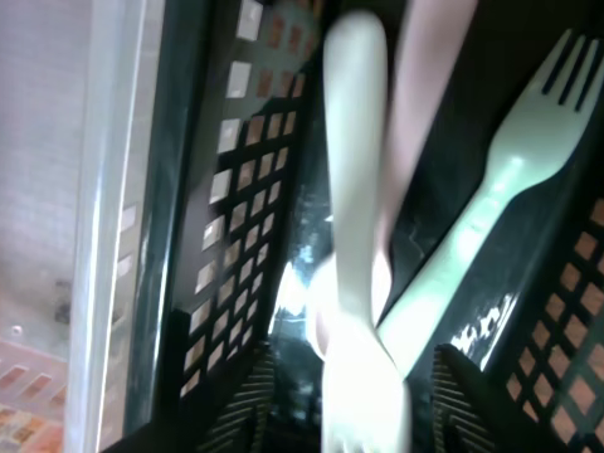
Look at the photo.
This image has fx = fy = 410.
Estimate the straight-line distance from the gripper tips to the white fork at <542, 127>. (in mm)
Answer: 107
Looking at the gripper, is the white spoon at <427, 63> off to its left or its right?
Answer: right
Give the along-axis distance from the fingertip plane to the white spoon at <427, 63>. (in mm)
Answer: 73
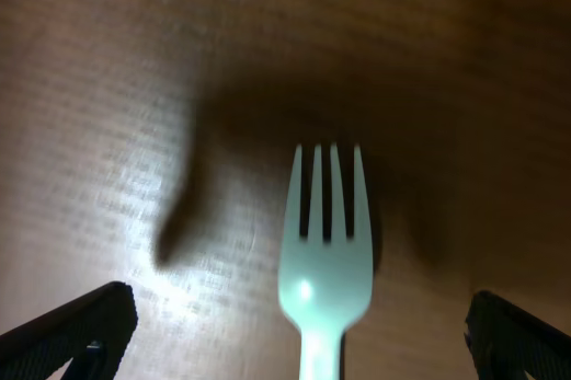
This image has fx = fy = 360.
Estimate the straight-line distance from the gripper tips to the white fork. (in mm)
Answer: 14
